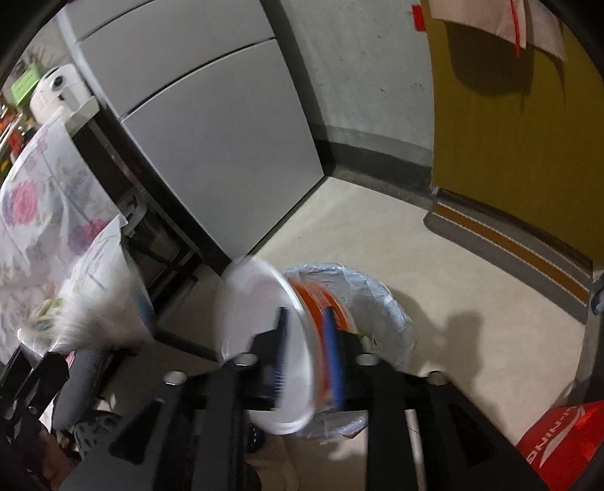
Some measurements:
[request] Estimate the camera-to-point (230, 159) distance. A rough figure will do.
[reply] 588 mm.
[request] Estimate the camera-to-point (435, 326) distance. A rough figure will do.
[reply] 507 mm.
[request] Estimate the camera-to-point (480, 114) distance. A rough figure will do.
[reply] 345 mm.
